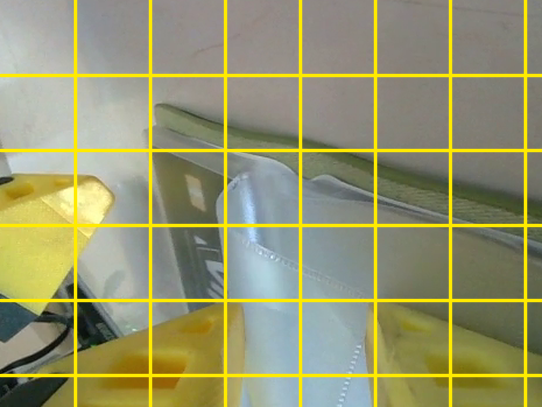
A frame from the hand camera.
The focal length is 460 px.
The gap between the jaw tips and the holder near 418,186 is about 4 centimetres.
